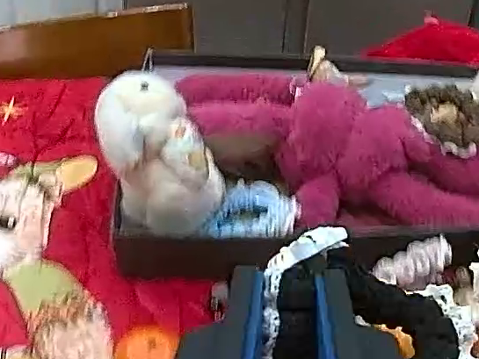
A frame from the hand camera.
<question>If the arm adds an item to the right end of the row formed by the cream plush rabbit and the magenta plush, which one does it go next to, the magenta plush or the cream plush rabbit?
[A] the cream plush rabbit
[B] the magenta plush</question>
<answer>[B]</answer>
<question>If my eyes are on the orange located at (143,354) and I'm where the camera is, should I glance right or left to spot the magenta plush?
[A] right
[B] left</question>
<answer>[A]</answer>
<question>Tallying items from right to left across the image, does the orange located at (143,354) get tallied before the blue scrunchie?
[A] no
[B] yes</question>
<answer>[A]</answer>
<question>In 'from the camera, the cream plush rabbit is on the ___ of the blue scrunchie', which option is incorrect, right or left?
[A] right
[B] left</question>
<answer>[A]</answer>
